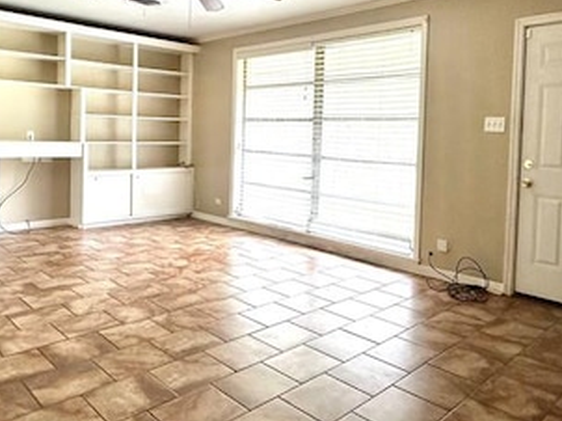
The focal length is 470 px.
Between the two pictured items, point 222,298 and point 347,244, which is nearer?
point 222,298

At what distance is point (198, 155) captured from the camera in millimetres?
7051

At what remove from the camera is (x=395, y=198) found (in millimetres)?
4588

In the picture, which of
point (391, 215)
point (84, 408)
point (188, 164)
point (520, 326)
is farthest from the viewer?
point (188, 164)

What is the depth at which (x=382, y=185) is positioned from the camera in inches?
185

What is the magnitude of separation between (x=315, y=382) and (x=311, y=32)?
392cm

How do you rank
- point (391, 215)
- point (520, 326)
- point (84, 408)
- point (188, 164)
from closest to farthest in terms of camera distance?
1. point (84, 408)
2. point (520, 326)
3. point (391, 215)
4. point (188, 164)

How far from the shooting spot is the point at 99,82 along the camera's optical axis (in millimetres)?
6555

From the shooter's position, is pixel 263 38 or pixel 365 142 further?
pixel 263 38

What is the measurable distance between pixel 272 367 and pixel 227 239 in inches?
125

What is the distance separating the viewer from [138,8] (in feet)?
17.1

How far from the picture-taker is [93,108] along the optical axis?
6.63 meters

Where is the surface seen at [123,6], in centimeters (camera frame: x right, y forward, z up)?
(-171, 514, 229)

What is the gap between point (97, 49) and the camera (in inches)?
257

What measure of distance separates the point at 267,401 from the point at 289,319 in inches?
39.0

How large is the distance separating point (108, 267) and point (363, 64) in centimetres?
318

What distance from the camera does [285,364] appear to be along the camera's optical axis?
274cm

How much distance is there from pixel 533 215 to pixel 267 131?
3426 millimetres

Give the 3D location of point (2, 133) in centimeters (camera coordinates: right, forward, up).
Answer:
(-329, 591, 98)

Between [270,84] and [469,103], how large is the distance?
2.75 metres

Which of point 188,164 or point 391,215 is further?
point 188,164

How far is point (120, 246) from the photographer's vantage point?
5361mm

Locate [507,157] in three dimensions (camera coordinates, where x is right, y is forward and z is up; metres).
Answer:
(1.87, 3.65, 0.45)
